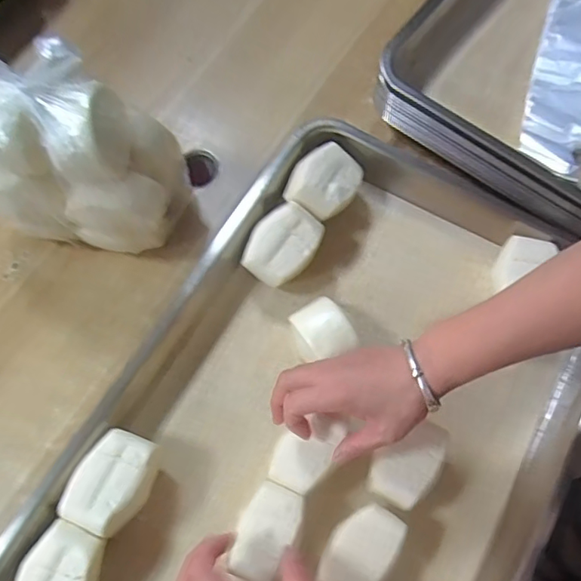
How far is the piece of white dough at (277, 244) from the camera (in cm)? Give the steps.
Edges: (308, 211), (256, 278)
Real size ~ 8.6 cm
Size in the image = sqrt((308 - 256)**2 + (278 - 211)**2) = 85 px
Focal length ~ 520 px
Distance from the camera = focal length * real size / size in the image = 520 * 8.6 / 85 = 52.6 cm
